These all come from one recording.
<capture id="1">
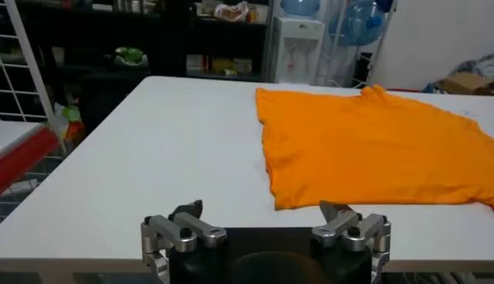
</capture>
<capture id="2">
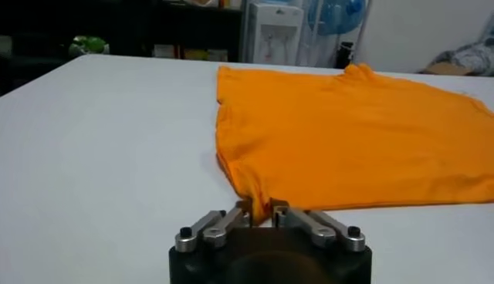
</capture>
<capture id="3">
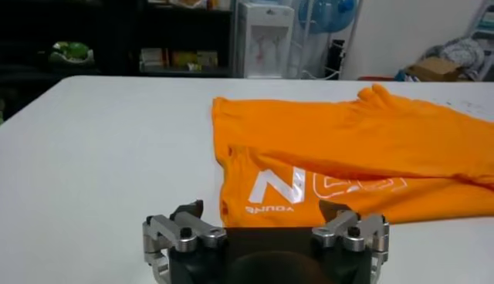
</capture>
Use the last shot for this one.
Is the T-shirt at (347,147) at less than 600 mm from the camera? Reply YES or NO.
YES
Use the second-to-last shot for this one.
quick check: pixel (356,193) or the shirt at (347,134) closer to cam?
pixel (356,193)
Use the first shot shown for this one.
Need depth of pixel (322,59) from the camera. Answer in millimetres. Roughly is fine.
approx. 2046 mm
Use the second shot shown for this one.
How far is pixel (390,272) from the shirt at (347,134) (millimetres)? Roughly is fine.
approx. 207 mm
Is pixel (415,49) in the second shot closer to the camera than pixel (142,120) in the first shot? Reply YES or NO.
NO
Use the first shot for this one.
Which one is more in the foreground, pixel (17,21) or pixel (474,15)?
pixel (17,21)
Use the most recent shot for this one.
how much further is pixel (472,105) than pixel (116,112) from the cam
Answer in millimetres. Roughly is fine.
approx. 151 mm
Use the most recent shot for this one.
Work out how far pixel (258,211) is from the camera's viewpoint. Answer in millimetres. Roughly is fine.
approx. 261 mm
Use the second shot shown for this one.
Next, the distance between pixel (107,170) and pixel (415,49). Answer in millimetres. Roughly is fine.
approx. 2638 mm
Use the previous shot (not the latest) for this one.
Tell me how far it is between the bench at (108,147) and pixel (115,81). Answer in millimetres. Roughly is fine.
approx. 233 mm
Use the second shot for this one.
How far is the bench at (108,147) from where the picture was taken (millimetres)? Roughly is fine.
approx. 290 mm
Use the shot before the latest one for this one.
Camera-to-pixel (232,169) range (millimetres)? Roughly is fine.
approx. 260 mm
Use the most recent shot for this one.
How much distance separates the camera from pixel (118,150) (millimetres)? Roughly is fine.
approx. 339 mm
